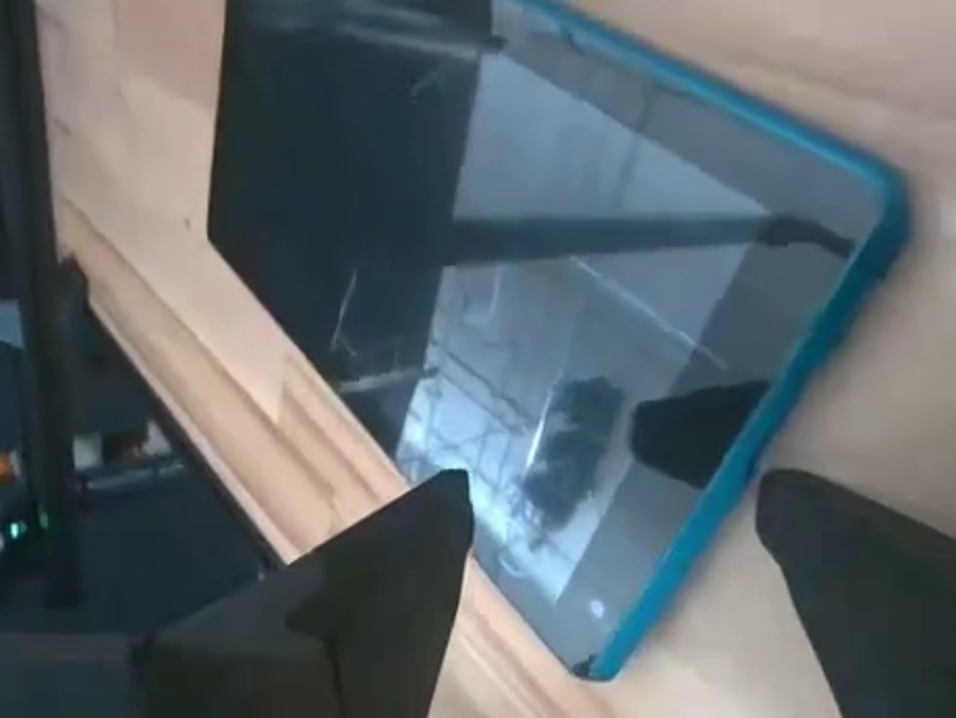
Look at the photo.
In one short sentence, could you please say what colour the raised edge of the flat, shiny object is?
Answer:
The raised edge is teal blue.
gripper pushed 2 cm where it points... still short of the tablet seen at (556, 312)? (yes/no)
Answer:
Yes.
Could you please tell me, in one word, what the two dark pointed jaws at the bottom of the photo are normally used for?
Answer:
Gripping
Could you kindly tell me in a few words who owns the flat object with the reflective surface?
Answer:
Sorry, the photo can't show that.
Relative to the hand, does the tablet seen at (556, 312) fall on the left or right?
Answer:
Left.
